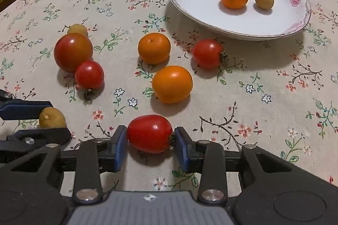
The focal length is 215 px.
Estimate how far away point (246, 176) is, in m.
0.072
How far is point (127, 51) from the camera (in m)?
0.235
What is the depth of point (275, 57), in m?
0.199
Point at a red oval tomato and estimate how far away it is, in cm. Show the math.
Location: (149, 134)
Edge pixels: (149, 114), (149, 154)
Span in the image = 154 - 114 = 40 px
True span: about 2.7 cm
Distance from the camera = focal length * true span / span in the image = 215 * 2.7 / 40 = 14.5 cm
